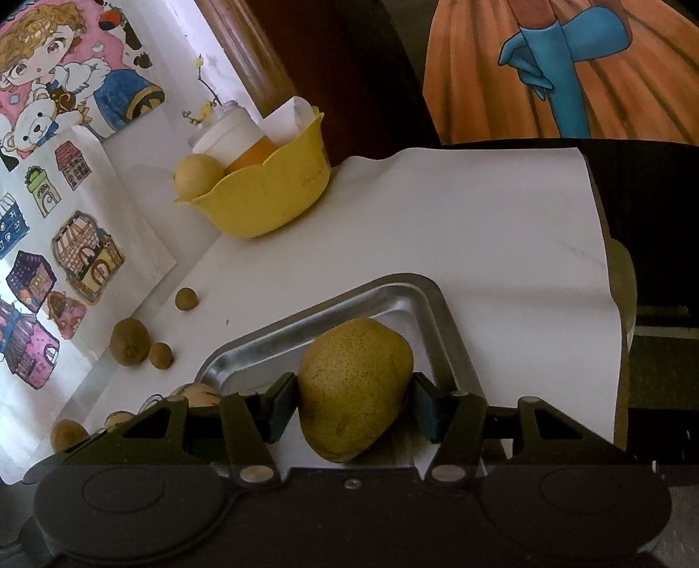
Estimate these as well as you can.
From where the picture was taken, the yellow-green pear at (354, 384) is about 4.7 in away.
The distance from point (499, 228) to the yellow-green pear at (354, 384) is 7.5 in.
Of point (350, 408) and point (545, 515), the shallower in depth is point (545, 515).
